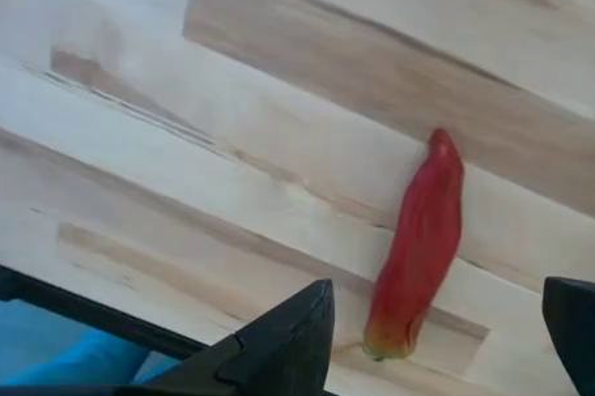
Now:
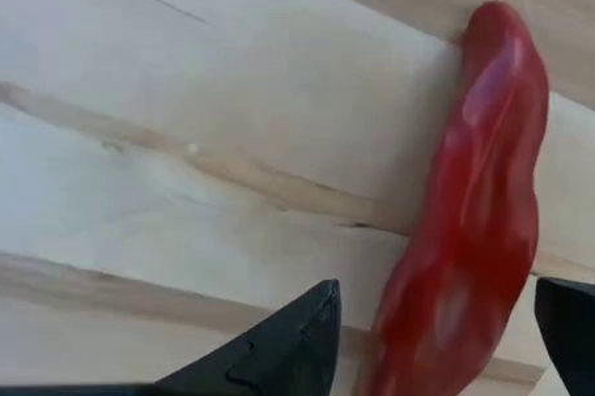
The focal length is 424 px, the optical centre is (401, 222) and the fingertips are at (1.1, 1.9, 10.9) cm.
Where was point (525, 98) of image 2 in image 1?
[448, 174]
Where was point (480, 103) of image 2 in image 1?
[427, 174]
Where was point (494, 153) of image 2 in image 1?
[433, 196]
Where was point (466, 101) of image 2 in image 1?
[422, 172]
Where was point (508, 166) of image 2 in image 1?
[440, 205]
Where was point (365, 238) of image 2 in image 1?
[382, 232]
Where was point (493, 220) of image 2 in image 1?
[432, 231]
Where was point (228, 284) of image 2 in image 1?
[314, 249]
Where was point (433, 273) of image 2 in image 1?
[402, 255]
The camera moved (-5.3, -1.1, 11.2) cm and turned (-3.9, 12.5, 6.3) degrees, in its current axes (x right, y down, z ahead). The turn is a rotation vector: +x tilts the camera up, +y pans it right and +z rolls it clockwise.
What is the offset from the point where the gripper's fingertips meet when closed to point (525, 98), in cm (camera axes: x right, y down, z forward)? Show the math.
Same point in image 1: (448, 174)
Lens distortion: small
Without the rotation = (448, 174) rotated by (3.9, -12.5, -6.3) degrees = (348, 145)
Parallax in x = 348 - 525 = -177 px
Pixels from centre = 348 - 401 = -53 px
Depth = (focal length · move right - pixels from centre · move ahead) / parallax = (424 · (-5.3) - (-53) · 11.2) / (-177) = (-2247.2 - (-593.6)) / (-177) = -1653.6 / (-177) = 9.3 cm
Right of the camera = (x - centre x) · depth / focal length = (525 - 401) · 9.3 / 424 = 2.7 cm
Down from the camera = (y - centre y) · depth / focal length = (98 - 222) · 9.3 / 424 = -2.7 cm
Offset = (right, down, depth) - fingertips = (2.7, -2.7, 9.3) - (1.1, 1.9, 10.9) = (1.6, -4.6, -1.6) cm
Would closing now pinch that exact spot? no
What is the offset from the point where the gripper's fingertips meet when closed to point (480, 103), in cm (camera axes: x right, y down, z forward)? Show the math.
Same point in image 1: (427, 174)
Lens distortion: small
Without the rotation = (427, 174) rotated by (3.9, -12.5, -6.3) degrees = (327, 146)
Parallax in x = 327 - 480 = -153 px
Pixels from centre = 327 - 401 = -74 px
Depth = (focal length · move right - pixels from centre · move ahead) / parallax = (424 · (-5.3) - (-74) · 11.2) / (-153) = (-2247.2 - (-828.8)) / (-153) = -1418.4 / (-153) = 9.3 cm
Right of the camera = (x - centre x) · depth / focal length = (480 - 401) · 9.3 / 424 = 1.7 cm
Down from the camera = (y - centre y) · depth / focal length = (103 - 222) · 9.3 / 424 = -2.6 cm
Offset = (right, down, depth) - fingertips = (1.7, -2.6, 9.3) - (1.1, 1.9, 10.9) = (0.6, -4.5, -1.6) cm
Would closing now pinch that exact spot? no
